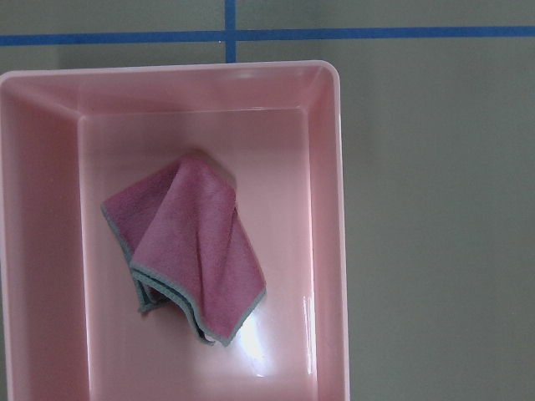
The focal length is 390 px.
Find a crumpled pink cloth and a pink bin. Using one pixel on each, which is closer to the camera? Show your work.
Crumpled pink cloth: pixel (187, 241), depth ≈ 32.7 cm
Pink bin: pixel (335, 210), depth ≈ 28.6 cm
Compare the depths: 28.6 < 32.7
Closer: pink bin
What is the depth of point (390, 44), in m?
0.376
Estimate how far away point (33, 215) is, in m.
0.307
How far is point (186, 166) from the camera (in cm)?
35.0
